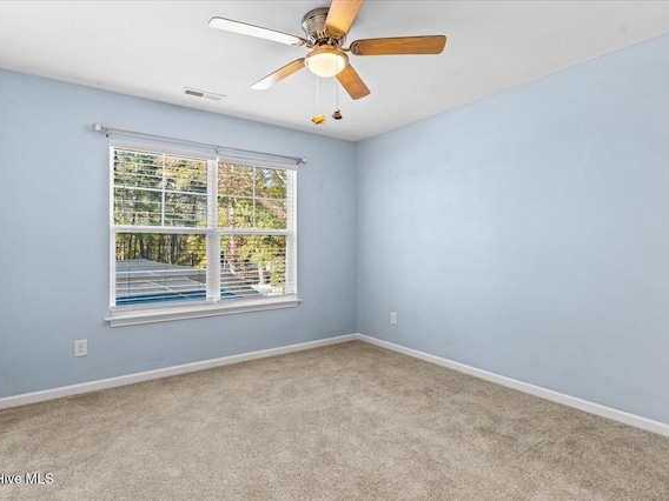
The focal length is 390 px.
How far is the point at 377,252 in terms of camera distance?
461 centimetres

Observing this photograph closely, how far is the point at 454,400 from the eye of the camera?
118 inches

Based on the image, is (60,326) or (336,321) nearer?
(60,326)

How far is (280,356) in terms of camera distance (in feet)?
13.5

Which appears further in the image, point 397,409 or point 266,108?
point 266,108

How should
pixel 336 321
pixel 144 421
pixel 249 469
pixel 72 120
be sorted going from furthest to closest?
pixel 336 321
pixel 72 120
pixel 144 421
pixel 249 469

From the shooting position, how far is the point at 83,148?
10.1ft

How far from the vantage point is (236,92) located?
10.7 feet

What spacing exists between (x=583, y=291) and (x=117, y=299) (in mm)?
3688

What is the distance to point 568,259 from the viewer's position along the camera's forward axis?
115 inches

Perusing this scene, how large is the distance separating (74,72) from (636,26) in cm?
378

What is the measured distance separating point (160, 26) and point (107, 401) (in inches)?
105

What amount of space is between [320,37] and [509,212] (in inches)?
84.6

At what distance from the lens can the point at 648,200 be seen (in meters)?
2.55

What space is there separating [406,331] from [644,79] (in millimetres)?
2867

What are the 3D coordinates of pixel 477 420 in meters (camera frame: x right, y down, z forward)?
(0.97, 1.16, 2.66)

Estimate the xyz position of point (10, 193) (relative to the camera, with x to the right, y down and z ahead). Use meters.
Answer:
(-2.41, -0.42, 2.79)

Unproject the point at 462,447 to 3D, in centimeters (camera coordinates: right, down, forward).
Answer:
(75, 116, 230)

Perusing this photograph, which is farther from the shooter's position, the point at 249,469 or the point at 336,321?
the point at 336,321

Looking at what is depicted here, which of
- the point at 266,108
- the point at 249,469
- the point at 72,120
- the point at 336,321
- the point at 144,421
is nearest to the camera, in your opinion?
the point at 249,469

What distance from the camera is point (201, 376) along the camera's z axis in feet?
11.3

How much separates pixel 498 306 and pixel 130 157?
11.4 feet

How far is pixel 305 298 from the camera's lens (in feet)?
14.6
